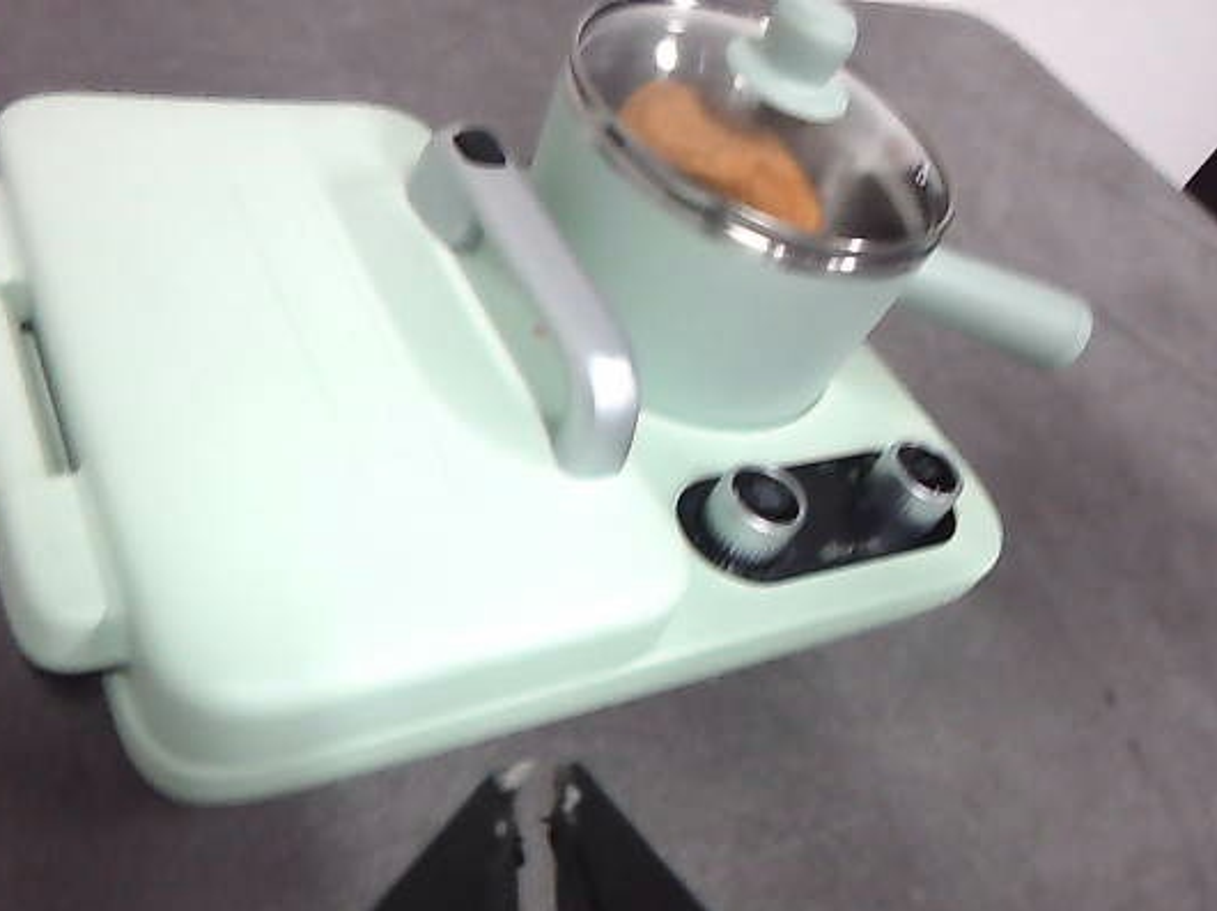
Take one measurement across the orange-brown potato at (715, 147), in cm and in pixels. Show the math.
Real size ≈ 8.1 cm
Opposite edges: (631, 96), (820, 210)
Size in the image = √((820 - 631)² + (210 - 96)²) = 221 px
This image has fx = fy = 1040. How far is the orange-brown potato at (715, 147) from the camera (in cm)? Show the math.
Distance from the camera = focal length × real size / size in the image = 1040 × 8.1 / 221 = 38.1 cm
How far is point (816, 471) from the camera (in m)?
0.413
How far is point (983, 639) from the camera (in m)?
0.473
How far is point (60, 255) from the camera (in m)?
0.321
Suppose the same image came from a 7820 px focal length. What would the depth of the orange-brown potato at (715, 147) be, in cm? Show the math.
Distance from the camera = focal length × real size / size in the image = 7820 × 8.1 / 221 = 286.6 cm
